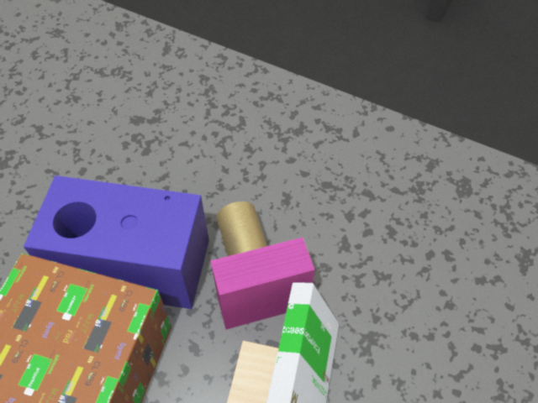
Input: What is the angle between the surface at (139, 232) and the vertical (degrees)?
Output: Approximately 89 degrees.
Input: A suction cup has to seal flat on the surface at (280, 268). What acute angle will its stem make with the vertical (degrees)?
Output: Approximately 0 degrees.
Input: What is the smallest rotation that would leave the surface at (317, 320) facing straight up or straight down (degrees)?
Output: Approximately 69 degrees.
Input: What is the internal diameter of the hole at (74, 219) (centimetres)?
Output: Approximately 3.5 centimeters.
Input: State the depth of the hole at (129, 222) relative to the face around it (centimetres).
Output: Approximately 0.3 centimeters.
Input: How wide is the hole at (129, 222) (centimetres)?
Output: Approximately 1.4 centimeters.
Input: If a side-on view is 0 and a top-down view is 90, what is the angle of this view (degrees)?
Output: Approximately 57 degrees.
